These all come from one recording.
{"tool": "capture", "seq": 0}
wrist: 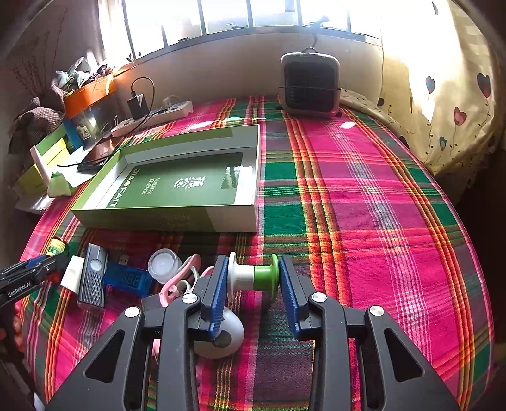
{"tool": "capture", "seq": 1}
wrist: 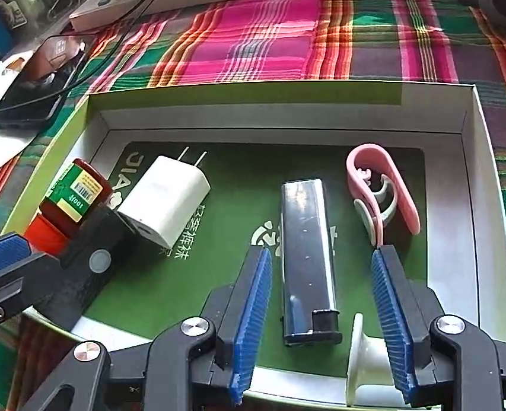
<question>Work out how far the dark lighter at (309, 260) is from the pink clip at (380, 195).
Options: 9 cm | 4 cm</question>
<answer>4 cm</answer>
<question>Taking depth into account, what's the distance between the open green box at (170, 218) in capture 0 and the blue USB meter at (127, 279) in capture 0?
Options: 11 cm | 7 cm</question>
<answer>7 cm</answer>
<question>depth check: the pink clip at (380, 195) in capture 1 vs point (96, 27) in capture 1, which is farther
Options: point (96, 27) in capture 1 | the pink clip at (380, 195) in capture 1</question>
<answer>point (96, 27) in capture 1</answer>
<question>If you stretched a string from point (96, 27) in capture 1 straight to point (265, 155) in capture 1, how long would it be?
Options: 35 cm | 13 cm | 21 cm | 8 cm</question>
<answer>35 cm</answer>
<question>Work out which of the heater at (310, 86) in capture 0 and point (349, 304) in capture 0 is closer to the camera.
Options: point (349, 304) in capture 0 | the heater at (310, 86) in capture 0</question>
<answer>point (349, 304) in capture 0</answer>
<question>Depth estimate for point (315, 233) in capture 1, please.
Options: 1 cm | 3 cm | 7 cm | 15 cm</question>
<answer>15 cm</answer>
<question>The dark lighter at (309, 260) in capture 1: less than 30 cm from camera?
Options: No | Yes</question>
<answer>Yes</answer>
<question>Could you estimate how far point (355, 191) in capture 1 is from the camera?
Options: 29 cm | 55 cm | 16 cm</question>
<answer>16 cm</answer>
